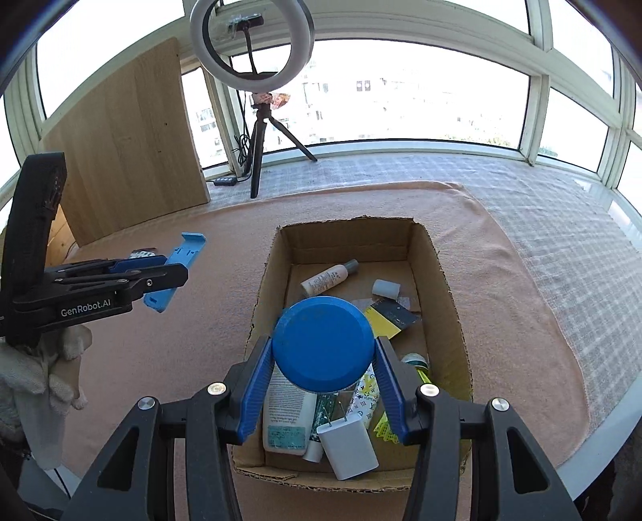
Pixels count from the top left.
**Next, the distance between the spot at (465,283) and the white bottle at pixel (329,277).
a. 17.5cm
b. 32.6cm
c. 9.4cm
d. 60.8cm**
a. 17.5cm

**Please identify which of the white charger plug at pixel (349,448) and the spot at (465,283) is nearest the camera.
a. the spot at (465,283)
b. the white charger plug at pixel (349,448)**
b. the white charger plug at pixel (349,448)

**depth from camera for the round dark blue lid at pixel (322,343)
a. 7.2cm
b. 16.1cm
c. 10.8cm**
c. 10.8cm

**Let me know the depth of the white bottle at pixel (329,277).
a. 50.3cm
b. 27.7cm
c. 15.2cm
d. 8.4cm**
b. 27.7cm

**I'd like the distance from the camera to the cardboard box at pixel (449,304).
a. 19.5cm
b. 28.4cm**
a. 19.5cm

